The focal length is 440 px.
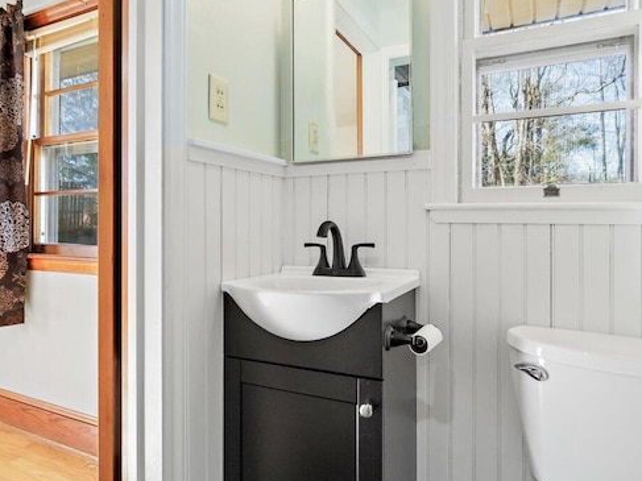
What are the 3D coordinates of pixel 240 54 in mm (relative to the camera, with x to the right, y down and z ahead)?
(-244, -565, 1335)

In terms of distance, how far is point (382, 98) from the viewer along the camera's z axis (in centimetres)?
138

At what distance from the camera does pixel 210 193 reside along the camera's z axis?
1185 millimetres

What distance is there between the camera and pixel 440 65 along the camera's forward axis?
129 centimetres

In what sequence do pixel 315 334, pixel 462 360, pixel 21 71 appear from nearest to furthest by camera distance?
pixel 315 334 → pixel 462 360 → pixel 21 71

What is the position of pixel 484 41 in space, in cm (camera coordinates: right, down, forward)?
(48, -59, 129)

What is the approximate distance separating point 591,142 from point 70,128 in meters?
2.16

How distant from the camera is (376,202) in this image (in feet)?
4.54

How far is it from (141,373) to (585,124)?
53.1 inches

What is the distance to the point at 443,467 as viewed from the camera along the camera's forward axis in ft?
4.25

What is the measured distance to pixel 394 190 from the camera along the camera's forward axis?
4.45 ft

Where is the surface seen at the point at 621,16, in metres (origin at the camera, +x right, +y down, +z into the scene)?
(0.79, -0.59, 1.14)

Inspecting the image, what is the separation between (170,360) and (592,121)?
4.20ft

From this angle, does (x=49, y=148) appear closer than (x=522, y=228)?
No

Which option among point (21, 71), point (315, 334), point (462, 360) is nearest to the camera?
point (315, 334)

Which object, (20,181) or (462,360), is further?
(20,181)

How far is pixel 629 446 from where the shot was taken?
90cm

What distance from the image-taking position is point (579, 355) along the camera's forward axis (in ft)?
3.06

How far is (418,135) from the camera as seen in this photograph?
1336 millimetres

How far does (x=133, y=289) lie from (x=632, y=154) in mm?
1340

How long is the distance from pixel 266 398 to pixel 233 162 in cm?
66

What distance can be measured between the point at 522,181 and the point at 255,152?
0.81 m

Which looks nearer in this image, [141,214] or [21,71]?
[141,214]
